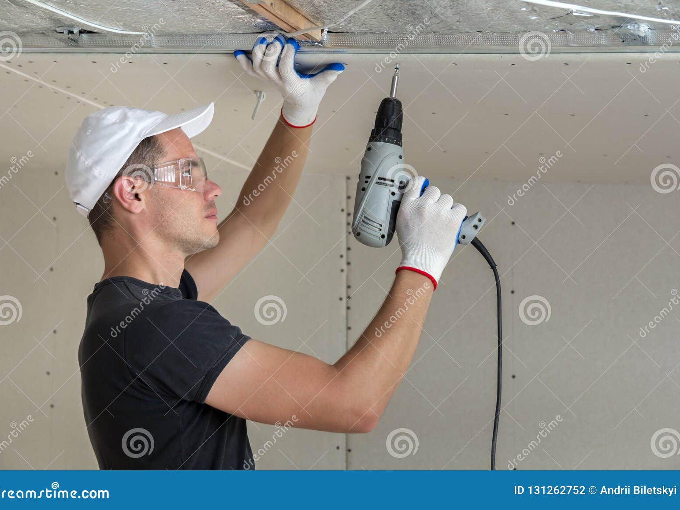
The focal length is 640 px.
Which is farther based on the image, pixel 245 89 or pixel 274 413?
pixel 245 89

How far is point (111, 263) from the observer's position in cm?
119

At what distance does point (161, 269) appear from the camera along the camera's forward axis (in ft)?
3.92

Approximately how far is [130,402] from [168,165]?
1.47ft

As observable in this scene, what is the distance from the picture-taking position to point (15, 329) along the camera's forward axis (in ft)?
7.76

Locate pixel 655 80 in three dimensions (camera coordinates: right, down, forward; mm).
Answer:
(527, -292, 1063)

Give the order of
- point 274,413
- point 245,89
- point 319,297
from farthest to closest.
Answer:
point 319,297
point 245,89
point 274,413

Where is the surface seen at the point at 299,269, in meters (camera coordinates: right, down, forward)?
(-0.14, 0.05, 2.20)

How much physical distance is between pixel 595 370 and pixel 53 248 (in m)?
1.94

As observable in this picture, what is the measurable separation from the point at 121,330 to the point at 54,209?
5.19 ft

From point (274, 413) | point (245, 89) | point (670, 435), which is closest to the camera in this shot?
point (274, 413)

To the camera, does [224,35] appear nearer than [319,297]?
Yes

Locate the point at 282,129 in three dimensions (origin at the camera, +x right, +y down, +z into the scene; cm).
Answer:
(-13, -27, 139)

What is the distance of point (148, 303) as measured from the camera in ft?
3.39

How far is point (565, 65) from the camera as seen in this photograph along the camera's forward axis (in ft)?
3.41

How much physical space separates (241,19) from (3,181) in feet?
5.59

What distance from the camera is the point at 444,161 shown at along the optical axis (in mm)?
1784

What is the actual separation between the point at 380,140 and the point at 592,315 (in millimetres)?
1132

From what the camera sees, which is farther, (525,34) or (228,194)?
(228,194)

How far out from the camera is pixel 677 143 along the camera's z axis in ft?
4.62

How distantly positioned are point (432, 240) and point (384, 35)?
355 mm

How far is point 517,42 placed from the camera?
1017 mm

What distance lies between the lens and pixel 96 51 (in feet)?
3.93
